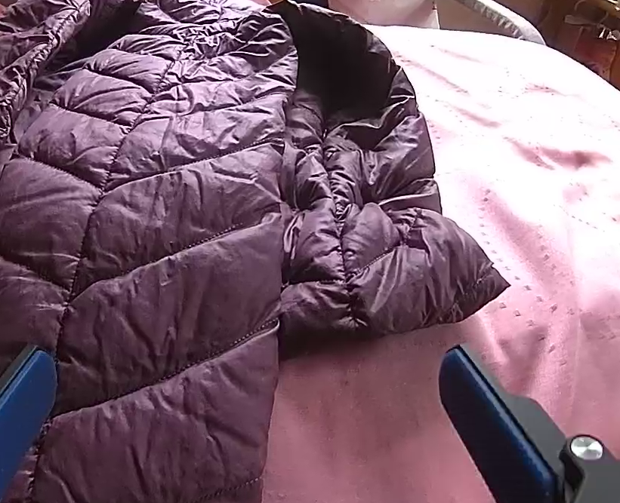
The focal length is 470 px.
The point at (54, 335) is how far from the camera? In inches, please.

5.5 in

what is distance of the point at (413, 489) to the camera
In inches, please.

6.5 in

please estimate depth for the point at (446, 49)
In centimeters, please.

52.9 cm

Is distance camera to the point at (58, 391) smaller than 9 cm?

Nope

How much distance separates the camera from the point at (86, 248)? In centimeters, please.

15.8 cm

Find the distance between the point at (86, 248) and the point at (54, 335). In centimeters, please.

3.6 cm

